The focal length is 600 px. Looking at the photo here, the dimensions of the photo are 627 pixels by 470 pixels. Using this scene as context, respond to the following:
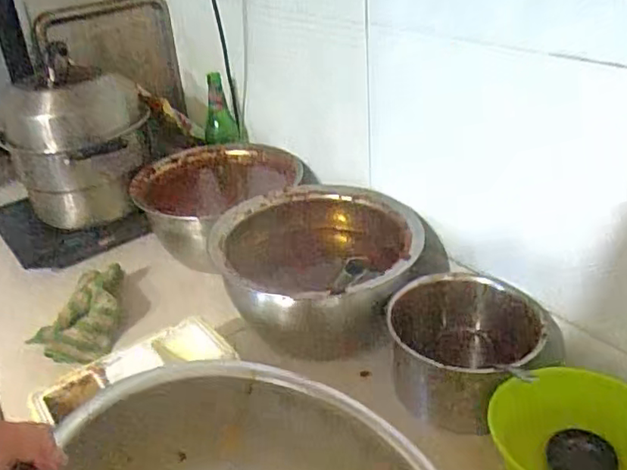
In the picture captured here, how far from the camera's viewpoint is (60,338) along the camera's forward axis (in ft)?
2.85

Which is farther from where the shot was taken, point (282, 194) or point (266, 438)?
point (282, 194)

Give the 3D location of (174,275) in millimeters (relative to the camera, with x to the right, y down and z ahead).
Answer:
(-250, 72, 1055)

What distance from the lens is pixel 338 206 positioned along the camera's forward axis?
0.95m

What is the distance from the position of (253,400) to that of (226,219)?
358mm

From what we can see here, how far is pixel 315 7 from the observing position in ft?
3.06

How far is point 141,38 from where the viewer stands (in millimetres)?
1309

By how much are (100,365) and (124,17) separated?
87.3 cm

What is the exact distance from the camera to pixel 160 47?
1305 millimetres

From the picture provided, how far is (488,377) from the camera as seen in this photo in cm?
69.2

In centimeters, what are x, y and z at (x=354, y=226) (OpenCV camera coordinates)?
(6.3, -1.4, 95.4)

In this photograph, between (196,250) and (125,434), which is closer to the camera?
(125,434)

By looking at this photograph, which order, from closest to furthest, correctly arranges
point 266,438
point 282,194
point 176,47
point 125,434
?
point 125,434
point 266,438
point 282,194
point 176,47

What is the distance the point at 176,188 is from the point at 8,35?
0.45 metres

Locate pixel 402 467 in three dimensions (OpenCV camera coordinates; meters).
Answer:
(0.083, 0.219, 0.574)

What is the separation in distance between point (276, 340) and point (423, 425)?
0.22 meters

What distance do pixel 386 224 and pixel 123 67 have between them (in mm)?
808

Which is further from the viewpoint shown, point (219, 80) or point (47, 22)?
point (47, 22)

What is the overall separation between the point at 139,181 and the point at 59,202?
15.6 cm

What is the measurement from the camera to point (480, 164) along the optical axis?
3.525 ft

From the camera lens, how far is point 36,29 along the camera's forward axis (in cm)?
115.3

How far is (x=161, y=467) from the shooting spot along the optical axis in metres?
0.56

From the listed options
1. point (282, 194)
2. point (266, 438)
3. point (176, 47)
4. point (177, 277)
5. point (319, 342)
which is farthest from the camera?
point (176, 47)
